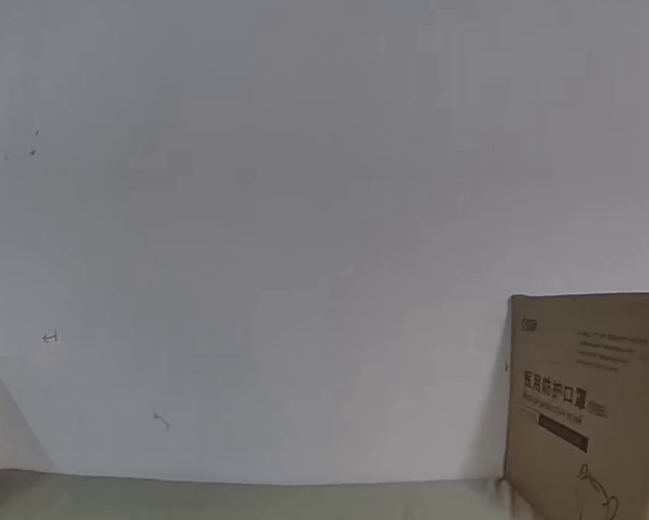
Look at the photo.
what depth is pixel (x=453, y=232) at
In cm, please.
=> 112.7 cm
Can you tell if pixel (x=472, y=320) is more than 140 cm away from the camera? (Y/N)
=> N
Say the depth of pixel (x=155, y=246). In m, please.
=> 1.114 m
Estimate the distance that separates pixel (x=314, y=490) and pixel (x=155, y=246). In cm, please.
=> 75.0 cm
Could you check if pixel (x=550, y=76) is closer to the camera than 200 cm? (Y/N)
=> Y
